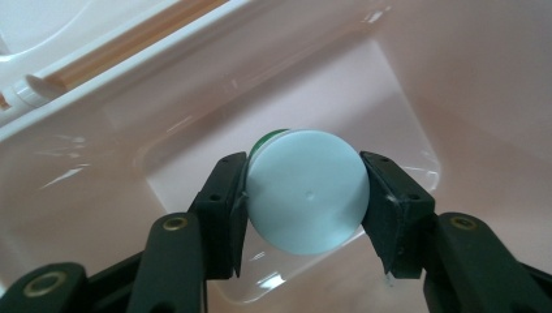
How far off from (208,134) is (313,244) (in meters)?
0.141

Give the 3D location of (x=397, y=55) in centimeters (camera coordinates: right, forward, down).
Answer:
(9.1, 21.0, -7.5)

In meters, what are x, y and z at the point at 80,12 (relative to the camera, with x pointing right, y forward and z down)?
(-0.135, 0.193, -0.099)

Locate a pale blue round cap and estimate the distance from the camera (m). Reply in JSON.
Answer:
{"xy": [306, 192], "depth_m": 0.090}

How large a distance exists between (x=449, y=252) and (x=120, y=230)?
15.5cm

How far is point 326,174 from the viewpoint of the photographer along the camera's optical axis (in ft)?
0.296

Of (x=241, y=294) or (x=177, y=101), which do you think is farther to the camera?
(x=241, y=294)

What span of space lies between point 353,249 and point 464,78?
0.142 metres

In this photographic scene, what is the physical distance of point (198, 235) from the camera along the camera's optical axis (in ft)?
0.211

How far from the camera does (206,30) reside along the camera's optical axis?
9.1cm

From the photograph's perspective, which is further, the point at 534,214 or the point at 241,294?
the point at 241,294

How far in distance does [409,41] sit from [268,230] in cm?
17.3

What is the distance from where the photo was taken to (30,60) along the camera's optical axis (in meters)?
0.193

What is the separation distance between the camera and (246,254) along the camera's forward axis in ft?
0.725

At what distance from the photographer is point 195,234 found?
6.5cm

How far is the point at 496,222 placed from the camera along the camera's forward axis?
0.172 meters

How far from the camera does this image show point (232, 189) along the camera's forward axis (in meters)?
0.081

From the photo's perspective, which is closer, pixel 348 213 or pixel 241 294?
pixel 348 213
